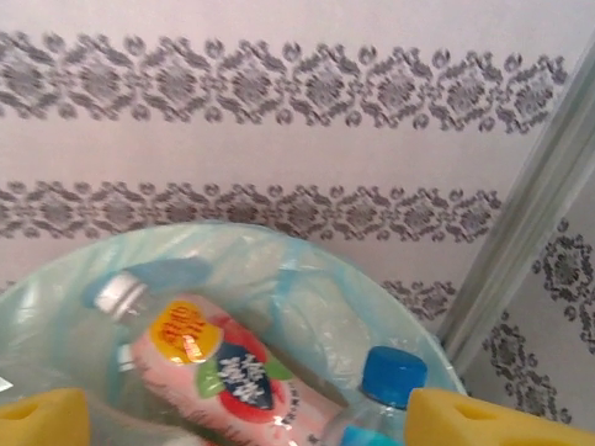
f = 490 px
### On the image's horizontal axis, does the blue cap at pixel (394, 371) fall left or right of the white cap at pixel (123, 288)?
right

### Direction in the image for moving the white cap at pixel (123, 288) to the blue cap at pixel (394, 371)? Answer up or down.
down

### Is the width of the white cap at pixel (123, 288) greater than 0.3 inches?
yes

